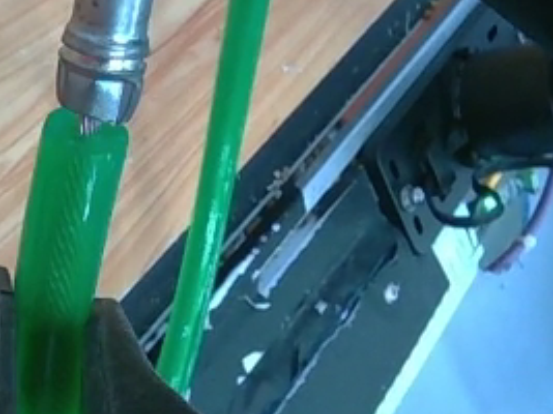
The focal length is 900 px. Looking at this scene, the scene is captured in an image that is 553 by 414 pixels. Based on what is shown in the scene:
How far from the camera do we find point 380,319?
47.5 centimetres

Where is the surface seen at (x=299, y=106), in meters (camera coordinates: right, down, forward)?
(0.009, -0.048, 0.442)

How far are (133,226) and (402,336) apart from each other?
0.194 meters

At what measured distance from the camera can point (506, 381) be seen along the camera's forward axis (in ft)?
1.914

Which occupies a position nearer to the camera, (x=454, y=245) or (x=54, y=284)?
(x=54, y=284)

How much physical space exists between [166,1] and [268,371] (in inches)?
6.59

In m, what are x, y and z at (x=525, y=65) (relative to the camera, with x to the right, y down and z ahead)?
(0.124, -0.074, 0.505)

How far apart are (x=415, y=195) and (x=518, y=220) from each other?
0.133 metres

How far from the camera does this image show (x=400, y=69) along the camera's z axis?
50.8 cm

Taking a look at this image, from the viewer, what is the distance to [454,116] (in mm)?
523

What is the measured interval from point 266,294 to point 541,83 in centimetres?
19.1

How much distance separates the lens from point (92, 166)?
0.113 metres

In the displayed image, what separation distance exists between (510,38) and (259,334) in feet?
0.916

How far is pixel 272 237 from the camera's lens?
41.7cm

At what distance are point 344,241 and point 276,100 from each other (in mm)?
82

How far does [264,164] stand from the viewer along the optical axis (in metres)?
0.418

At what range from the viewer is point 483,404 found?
1.834ft

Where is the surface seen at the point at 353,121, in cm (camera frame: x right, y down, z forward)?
(3.6, -4.4, 47.3)

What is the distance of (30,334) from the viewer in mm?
118

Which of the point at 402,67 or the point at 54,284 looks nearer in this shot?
the point at 54,284
